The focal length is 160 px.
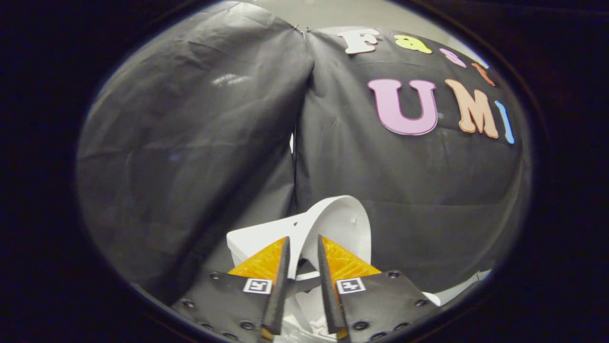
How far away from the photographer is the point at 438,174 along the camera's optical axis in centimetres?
46.5

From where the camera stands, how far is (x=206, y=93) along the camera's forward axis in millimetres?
290

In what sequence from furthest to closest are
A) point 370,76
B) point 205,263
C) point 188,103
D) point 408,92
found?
point 370,76, point 408,92, point 205,263, point 188,103

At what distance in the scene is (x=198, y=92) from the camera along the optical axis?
0.885 ft

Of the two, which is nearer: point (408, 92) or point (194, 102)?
point (194, 102)

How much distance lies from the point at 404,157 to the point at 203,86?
0.73 meters

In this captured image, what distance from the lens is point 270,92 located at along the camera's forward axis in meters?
0.44

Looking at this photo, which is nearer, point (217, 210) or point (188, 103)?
point (188, 103)

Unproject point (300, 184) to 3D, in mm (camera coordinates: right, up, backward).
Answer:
(-33, -31, -650)

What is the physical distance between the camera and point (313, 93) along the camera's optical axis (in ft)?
2.03

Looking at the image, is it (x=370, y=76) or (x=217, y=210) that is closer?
(x=217, y=210)

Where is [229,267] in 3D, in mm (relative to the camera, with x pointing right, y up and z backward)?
(-253, -330, -370)

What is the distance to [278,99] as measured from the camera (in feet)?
1.53

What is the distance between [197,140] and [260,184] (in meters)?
0.29

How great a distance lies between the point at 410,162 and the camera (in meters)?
0.52

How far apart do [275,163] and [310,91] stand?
0.41 meters

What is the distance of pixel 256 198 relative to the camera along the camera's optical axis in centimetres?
51.5

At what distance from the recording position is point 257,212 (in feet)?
1.66

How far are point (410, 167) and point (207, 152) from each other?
67.6 centimetres

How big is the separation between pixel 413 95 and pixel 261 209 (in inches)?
31.17

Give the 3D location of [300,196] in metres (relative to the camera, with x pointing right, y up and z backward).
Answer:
(-0.033, -0.091, -0.655)

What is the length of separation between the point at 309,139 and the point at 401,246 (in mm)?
676

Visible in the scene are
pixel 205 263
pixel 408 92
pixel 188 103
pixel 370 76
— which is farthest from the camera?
pixel 370 76
